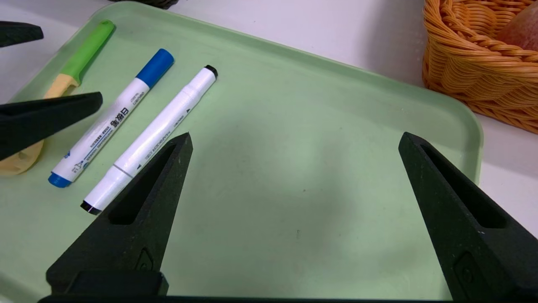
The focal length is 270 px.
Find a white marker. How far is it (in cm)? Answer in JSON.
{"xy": [131, 161], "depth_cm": 20.7}
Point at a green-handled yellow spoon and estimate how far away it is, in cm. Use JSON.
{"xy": [17, 163], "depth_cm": 21.3}
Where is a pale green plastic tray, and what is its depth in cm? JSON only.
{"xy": [299, 223], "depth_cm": 20.6}
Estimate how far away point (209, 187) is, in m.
0.22
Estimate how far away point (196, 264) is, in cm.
19.5
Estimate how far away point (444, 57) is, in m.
0.19
